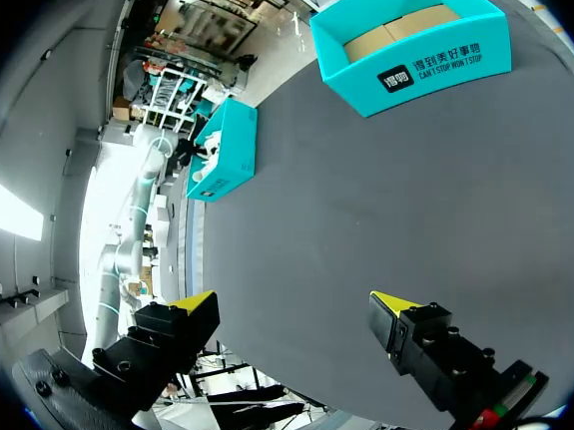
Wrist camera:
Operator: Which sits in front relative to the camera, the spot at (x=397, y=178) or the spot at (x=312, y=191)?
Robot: spot at (x=397, y=178)
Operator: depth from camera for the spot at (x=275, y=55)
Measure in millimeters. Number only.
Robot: 2451
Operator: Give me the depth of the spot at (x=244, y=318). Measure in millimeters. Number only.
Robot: 646
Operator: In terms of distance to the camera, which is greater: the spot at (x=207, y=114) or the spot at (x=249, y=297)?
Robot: spot at (x=207, y=114)
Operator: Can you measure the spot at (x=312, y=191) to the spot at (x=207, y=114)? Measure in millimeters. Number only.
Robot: 3996
